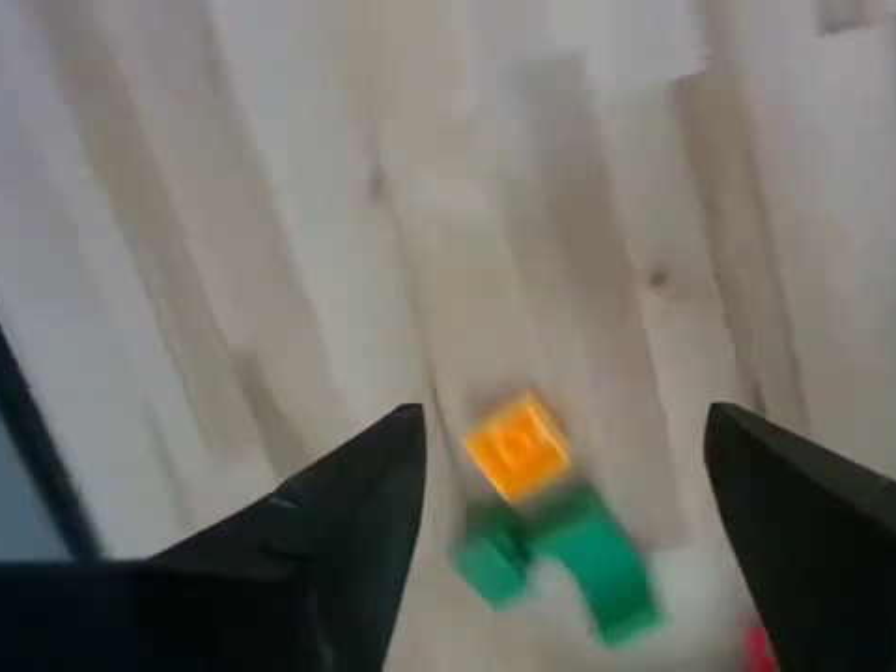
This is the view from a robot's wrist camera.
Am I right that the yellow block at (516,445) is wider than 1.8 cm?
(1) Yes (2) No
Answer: (1) Yes
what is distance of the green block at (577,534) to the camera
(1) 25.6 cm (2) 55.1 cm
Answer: (1) 25.6 cm
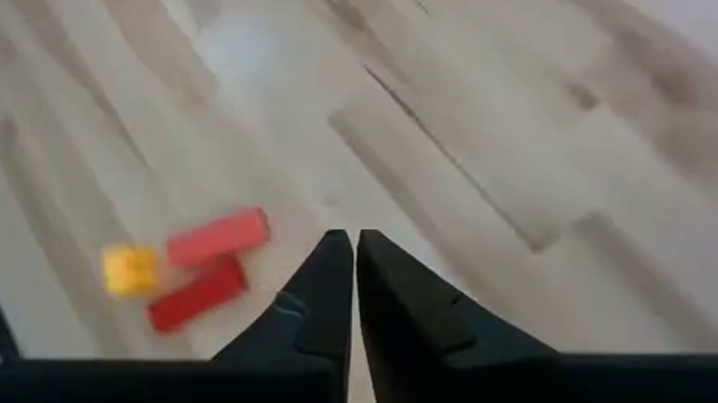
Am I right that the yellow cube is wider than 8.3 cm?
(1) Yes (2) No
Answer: (2) No
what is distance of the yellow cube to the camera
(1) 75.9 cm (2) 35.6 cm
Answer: (2) 35.6 cm
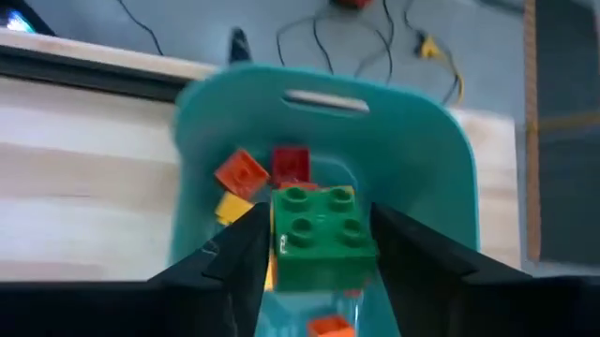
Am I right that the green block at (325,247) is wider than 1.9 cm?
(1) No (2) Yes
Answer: (2) Yes
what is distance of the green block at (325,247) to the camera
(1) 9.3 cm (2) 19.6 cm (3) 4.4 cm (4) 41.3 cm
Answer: (1) 9.3 cm
